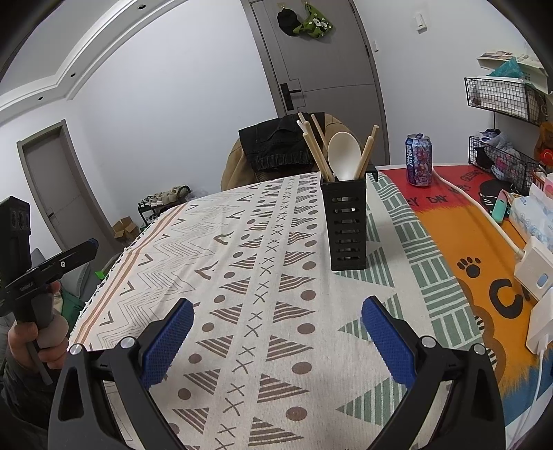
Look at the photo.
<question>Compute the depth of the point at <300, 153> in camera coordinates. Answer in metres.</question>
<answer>Close to 0.629 metres.</answer>
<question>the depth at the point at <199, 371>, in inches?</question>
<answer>Somewhere near 7.6 inches.</answer>
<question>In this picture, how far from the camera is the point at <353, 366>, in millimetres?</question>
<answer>It's about 162 millimetres away.</answer>
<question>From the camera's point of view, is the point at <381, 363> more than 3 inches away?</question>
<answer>Yep</answer>
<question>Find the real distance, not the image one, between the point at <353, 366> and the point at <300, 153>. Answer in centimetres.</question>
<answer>It comes to 60.6 centimetres.</answer>
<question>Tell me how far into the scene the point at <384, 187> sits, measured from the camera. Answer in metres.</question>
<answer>About 0.389 metres from the camera.</answer>
